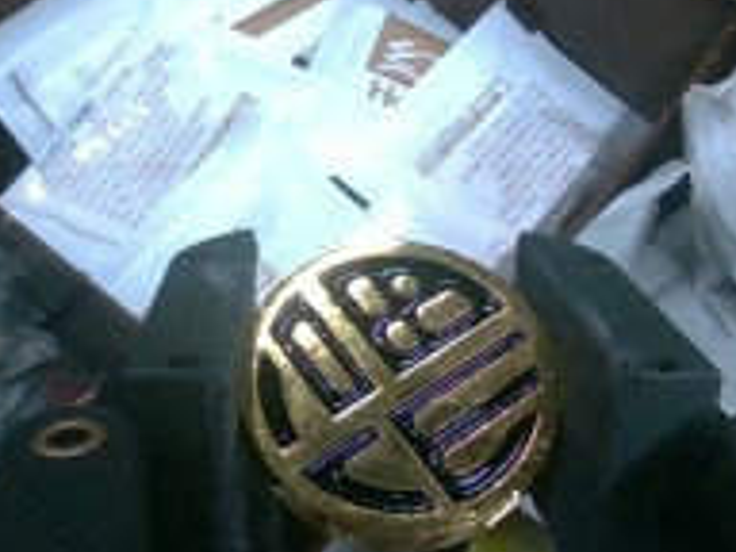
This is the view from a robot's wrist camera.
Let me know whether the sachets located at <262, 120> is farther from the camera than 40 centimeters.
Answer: No
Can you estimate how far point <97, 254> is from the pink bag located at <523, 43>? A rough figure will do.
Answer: I can't spot any pink bag.
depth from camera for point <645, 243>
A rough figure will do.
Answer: 19 centimeters
